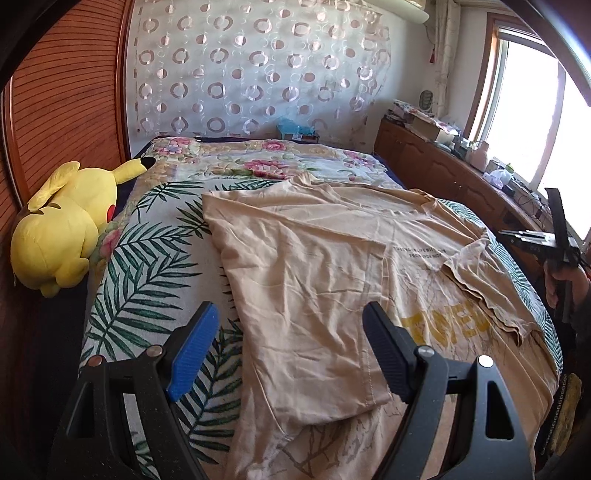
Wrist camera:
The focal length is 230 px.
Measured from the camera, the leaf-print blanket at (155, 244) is 195 mm away.
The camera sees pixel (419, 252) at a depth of 247 mm.
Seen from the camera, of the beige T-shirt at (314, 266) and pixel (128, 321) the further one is the beige T-shirt at (314, 266).
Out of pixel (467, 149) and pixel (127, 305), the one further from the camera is pixel (467, 149).
